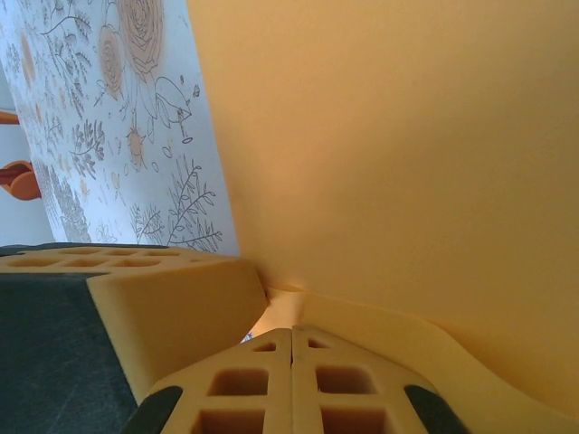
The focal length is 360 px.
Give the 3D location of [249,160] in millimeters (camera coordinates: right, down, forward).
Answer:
(-11, -14, 92)

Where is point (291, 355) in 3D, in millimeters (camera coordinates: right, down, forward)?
(0, 30, 76)

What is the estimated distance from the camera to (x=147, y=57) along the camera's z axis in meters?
0.124

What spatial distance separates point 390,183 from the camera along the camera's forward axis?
6.1 cm

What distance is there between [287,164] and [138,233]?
13.1cm

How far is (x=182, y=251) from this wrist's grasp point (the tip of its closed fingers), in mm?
44

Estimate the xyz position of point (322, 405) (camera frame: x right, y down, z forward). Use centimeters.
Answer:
(0.5, 3.1, 5.9)

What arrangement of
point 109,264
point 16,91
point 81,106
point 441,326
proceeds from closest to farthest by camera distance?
1. point 441,326
2. point 109,264
3. point 81,106
4. point 16,91

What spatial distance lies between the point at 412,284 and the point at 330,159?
0.092 ft

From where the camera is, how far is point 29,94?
1.156ft

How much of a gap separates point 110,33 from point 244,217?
106 mm

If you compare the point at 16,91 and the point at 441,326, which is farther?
the point at 16,91

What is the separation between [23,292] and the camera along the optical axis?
6.6 cm

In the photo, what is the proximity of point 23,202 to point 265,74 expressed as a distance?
636 mm

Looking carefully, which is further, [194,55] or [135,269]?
[194,55]

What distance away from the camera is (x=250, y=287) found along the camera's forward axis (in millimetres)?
97

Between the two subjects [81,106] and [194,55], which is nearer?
[194,55]

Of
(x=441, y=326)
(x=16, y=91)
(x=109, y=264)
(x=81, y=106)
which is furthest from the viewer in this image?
(x=16, y=91)

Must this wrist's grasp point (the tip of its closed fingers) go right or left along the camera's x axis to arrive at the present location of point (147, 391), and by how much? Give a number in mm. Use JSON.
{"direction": "left", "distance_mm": 28}

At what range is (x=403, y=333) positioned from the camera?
67mm

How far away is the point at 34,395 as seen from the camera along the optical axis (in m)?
0.068

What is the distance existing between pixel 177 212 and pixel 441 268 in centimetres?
10.5

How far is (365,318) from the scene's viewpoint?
7.4 cm

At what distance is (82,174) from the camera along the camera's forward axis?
0.254 m

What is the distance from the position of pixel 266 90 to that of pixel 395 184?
0.038 m

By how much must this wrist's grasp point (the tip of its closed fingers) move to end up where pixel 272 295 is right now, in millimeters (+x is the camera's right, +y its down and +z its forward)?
(-5, -12, 5)

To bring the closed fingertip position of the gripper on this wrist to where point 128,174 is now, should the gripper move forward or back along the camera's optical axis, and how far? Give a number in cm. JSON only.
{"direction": "forward", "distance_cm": 7.9}
